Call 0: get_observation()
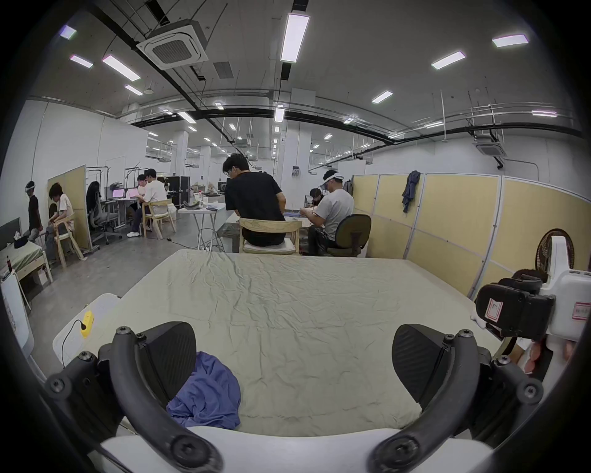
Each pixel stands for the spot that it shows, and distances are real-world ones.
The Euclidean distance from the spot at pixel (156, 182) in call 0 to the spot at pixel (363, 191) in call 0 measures 12.4 feet.
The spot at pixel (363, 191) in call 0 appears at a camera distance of 9.7 feet.
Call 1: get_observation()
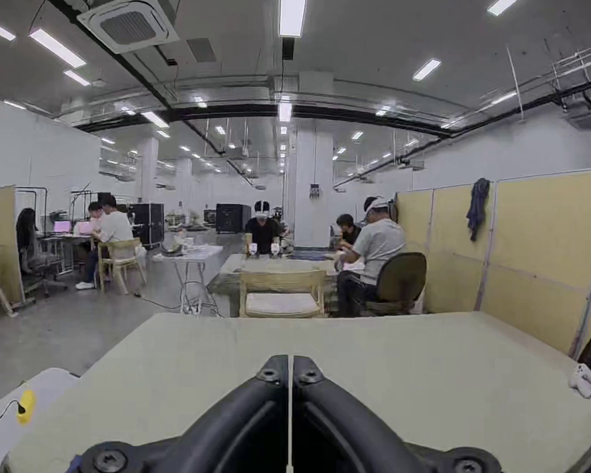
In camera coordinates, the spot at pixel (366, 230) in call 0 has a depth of 5.6 feet.
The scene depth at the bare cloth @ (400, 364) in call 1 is 2.8 feet.
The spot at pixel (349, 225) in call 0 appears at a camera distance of 5.4 feet.
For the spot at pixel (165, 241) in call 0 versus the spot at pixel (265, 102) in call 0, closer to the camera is the spot at pixel (165, 241) in call 0.
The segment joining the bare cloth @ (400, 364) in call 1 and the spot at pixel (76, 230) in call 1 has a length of 13.1 feet.
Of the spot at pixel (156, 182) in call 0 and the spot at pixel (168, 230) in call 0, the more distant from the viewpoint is the spot at pixel (168, 230) in call 0.
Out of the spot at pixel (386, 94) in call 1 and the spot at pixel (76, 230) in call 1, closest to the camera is the spot at pixel (76, 230) in call 1.
